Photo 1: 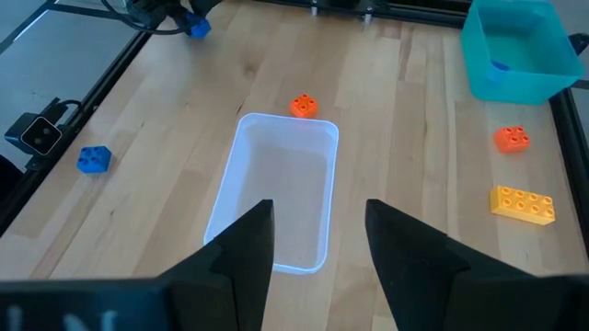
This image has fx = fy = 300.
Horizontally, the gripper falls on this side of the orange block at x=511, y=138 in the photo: left
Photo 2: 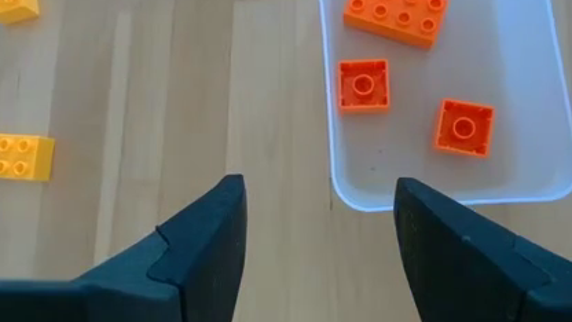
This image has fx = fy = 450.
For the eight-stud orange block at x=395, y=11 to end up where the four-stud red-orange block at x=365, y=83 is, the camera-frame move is 2 cm to the left, 5 cm down and 0 cm back.
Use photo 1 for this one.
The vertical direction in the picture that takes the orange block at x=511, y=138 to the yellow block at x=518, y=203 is down.
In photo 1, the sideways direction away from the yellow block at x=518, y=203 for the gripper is left.
